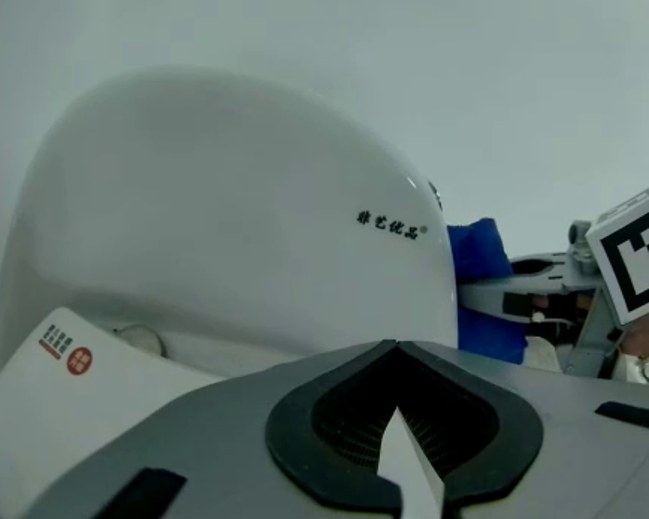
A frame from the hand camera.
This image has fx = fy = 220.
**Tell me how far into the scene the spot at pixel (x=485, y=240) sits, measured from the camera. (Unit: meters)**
0.174

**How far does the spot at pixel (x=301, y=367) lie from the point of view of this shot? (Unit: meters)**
0.092

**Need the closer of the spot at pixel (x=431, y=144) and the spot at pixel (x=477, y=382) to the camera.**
spot at pixel (x=477, y=382)

